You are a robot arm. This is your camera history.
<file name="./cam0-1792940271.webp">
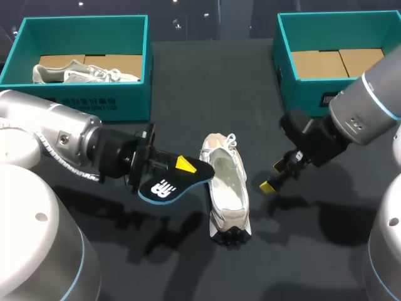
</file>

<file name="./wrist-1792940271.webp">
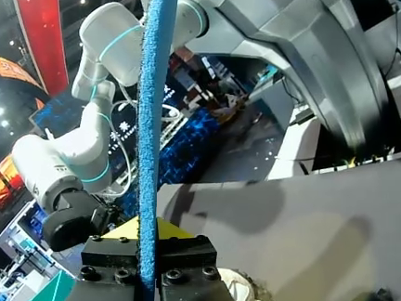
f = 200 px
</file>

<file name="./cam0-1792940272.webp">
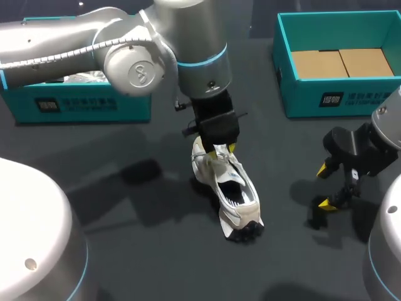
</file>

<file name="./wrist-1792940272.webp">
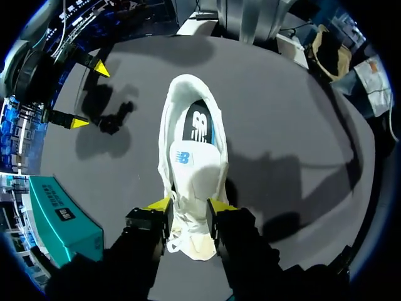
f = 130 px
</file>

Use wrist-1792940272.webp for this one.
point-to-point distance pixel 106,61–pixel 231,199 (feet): 2
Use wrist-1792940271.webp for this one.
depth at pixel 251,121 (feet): 10
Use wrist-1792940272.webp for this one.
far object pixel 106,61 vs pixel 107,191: pixel 106,61
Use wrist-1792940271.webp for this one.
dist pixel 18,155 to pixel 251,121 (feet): 10
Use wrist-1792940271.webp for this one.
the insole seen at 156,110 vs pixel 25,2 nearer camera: insole seen at 156,110
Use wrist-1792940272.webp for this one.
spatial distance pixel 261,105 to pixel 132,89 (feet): 1
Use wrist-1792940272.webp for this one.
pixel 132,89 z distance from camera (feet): 1
